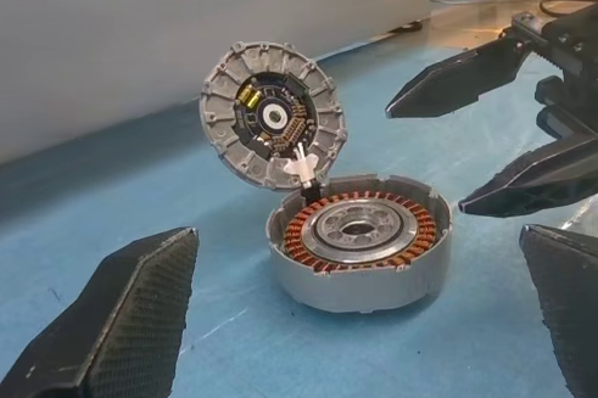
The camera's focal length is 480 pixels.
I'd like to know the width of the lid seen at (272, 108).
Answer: Around 8.6 cm.
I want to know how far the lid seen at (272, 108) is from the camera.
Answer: Around 27.6 cm.
